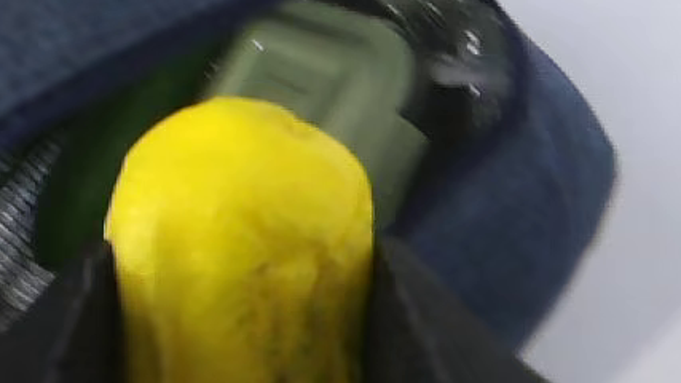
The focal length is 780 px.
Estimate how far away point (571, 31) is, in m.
0.345
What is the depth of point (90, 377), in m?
0.092
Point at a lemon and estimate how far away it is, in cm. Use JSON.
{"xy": [240, 229], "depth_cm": 10.2}
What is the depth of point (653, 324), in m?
0.288
